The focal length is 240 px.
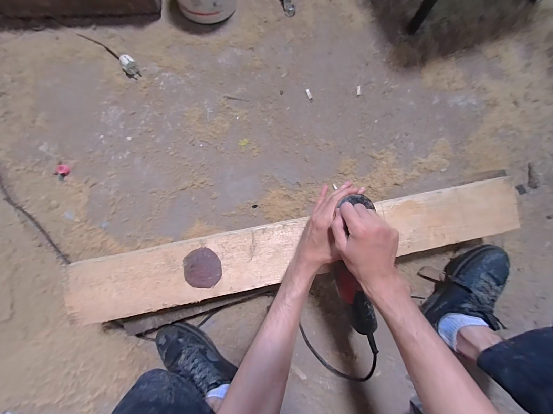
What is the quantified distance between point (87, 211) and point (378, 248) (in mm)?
692

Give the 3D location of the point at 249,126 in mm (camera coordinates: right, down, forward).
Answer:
(-76, -224, 661)

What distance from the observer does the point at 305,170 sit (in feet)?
2.133

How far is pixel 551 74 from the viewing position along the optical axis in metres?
0.748

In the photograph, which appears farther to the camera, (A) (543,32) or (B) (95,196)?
(A) (543,32)

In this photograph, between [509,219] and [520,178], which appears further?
[520,178]

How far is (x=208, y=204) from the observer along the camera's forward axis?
628 millimetres

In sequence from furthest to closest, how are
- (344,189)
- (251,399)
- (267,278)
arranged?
(267,278), (344,189), (251,399)

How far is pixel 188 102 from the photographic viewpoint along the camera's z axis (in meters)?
0.656

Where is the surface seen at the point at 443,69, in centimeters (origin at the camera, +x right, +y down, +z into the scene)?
(51.5, -42.5, 73.7)

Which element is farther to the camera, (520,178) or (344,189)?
(520,178)

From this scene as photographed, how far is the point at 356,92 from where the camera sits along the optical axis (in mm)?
683

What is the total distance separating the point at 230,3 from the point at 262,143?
1.334ft

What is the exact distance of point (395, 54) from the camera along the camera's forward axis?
29.14 inches

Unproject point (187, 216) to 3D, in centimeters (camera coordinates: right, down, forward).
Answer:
(-23.1, 2.5, 62.2)

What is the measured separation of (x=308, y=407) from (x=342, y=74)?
887 millimetres

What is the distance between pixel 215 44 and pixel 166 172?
39.6 cm

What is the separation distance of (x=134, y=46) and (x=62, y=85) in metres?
0.215

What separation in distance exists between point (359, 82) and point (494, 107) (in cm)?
41.8

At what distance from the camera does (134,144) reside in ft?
2.099

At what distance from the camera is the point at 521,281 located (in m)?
0.638

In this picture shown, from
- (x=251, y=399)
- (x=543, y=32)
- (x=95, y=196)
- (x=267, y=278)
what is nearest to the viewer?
(x=251, y=399)

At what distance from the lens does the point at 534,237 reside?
0.677 metres
